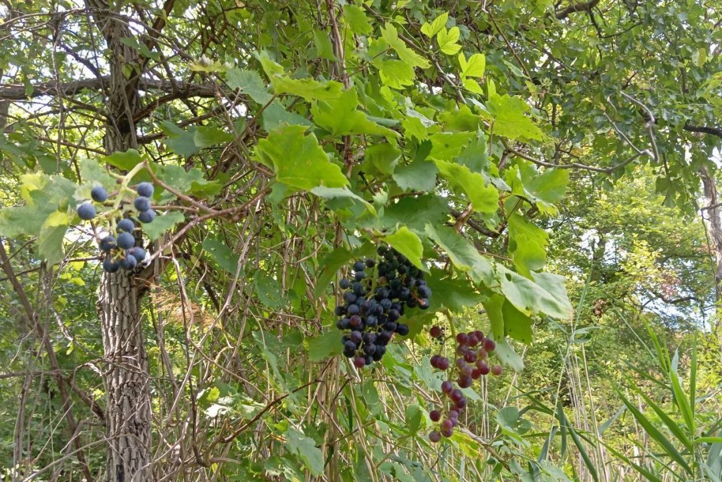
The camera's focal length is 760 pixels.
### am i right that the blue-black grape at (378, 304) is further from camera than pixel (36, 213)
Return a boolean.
True

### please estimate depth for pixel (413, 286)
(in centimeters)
Approx. 81.1 cm.

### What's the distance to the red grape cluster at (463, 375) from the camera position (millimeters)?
Approx. 885 mm.

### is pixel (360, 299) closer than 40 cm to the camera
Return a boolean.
False

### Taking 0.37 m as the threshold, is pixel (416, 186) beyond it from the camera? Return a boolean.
True

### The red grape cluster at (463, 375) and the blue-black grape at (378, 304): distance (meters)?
Approx. 0.155 m.

